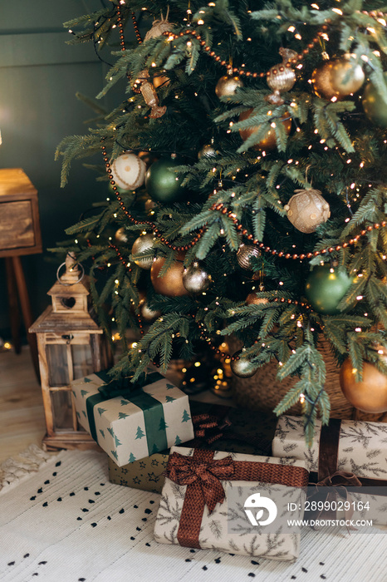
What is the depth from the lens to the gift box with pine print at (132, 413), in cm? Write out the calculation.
Edges: (78, 419), (191, 419)
Actual size across the view ≈ 26.0 cm
Size in pixels = 191 - 78 = 113 px
Focal length ≈ 520 px
Distance from the camera = focal length · actual size / size in pixels = 520 · 26.0 / 113 = 119.6 cm
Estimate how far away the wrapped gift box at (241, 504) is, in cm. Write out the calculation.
Edges: (161, 494), (303, 512)
Actual size across the view ≈ 29.1 cm
Size in pixels = √((303 - 161)² + (512 - 494)²) = 143 px
Distance from the camera = focal length · actual size / size in pixels = 520 · 29.1 / 143 = 105.8 cm
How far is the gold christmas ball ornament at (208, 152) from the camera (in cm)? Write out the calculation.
Edges: (197, 153), (217, 153)
Actual size across the view ≈ 4.3 cm
Size in pixels = 217 - 197 = 20 px
Distance from the camera = focal length · actual size / size in pixels = 520 · 4.3 / 20 = 111.8 cm
